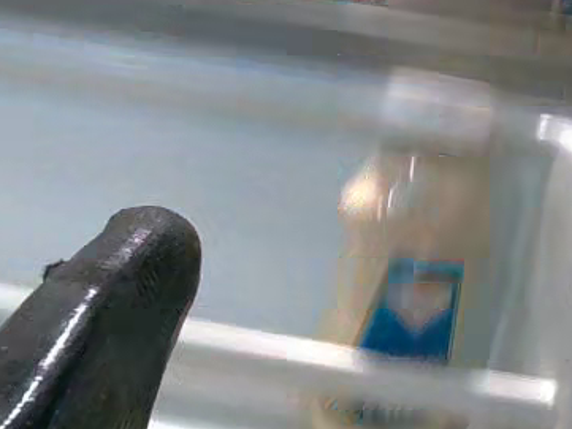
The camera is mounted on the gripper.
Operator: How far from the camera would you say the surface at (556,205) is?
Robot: 20.2 centimeters
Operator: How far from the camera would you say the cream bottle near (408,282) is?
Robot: 19.8 centimeters
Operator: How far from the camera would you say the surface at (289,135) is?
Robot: 24.7 centimeters
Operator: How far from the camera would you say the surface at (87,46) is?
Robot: 25.3 centimeters
